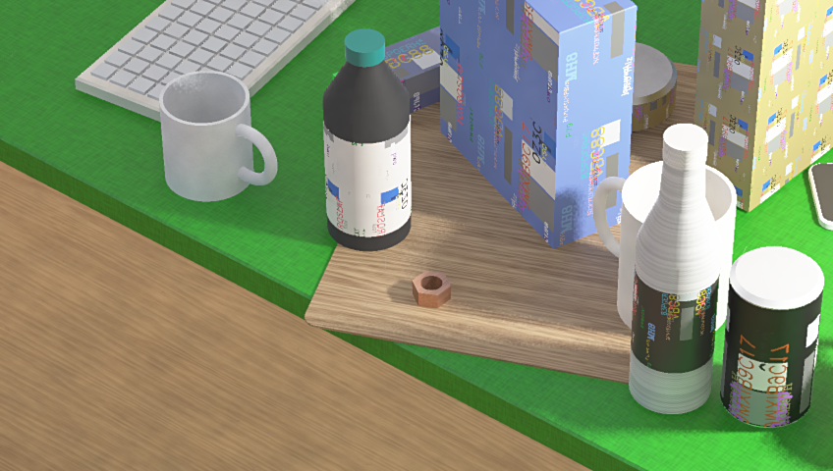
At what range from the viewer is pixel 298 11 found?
251.7cm

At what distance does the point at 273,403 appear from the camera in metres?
3.364

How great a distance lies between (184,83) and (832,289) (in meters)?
0.530

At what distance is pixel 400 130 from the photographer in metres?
2.240

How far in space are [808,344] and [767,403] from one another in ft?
0.182

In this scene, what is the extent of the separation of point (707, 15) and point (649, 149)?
0.175 meters

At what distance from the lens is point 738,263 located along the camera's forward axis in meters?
2.102

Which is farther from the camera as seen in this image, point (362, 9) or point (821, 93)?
point (362, 9)

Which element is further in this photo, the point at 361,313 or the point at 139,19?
the point at 139,19

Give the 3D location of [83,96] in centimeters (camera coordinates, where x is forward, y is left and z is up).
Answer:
(245.7, 27.3, 11.4)

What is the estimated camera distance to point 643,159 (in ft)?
7.823

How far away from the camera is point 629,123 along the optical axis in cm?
226.2

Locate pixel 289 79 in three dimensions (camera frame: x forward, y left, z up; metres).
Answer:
(2.472, 0.105, 0.129)

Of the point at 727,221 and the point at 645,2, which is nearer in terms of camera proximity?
the point at 727,221

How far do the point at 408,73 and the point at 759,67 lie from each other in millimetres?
315

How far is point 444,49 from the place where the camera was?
235.3 centimetres

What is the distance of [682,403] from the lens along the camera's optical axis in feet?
7.065
